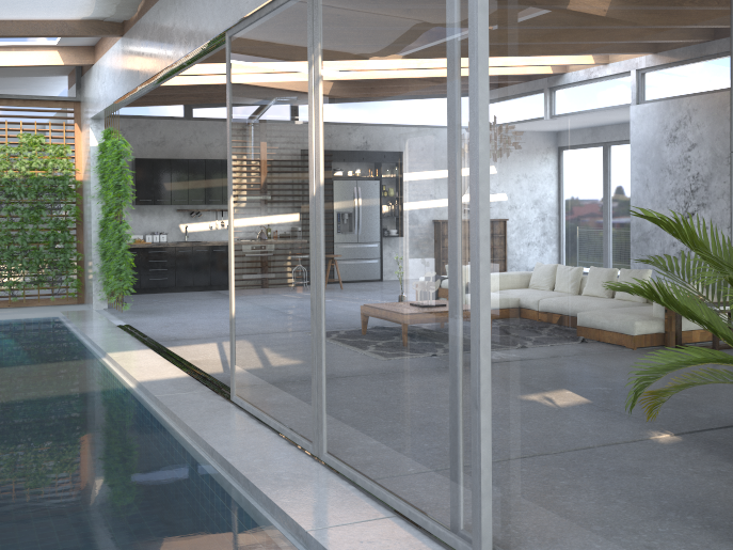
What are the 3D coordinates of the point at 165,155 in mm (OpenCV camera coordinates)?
(-3519, -2105, 16707)

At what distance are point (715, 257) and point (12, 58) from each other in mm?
11969

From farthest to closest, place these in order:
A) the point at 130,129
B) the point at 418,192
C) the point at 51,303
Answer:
the point at 130,129 → the point at 51,303 → the point at 418,192

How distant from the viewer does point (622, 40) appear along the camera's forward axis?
2.98 metres

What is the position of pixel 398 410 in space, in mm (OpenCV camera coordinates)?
(151, 631, 4449)

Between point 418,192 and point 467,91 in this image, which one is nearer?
point 467,91

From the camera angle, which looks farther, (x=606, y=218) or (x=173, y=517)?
(x=173, y=517)

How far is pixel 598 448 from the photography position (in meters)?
3.20

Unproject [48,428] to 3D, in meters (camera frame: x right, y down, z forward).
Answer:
(-2.17, 1.05, 6.62)

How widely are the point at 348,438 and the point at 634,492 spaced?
2223 mm

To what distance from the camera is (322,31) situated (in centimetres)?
516

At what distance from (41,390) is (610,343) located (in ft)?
19.9

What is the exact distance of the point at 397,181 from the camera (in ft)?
14.3

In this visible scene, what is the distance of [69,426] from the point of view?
21.9 feet

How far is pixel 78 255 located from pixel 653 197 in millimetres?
12753

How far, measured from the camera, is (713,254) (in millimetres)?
2658

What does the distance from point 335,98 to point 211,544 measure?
7.58 ft

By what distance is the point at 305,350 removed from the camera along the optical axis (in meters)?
5.60

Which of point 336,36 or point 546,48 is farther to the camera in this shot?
point 336,36

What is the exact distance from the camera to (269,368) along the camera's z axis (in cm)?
626

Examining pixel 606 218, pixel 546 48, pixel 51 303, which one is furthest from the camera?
pixel 51 303

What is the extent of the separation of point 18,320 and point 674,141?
38.5 feet

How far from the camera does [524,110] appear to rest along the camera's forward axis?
3.51 meters
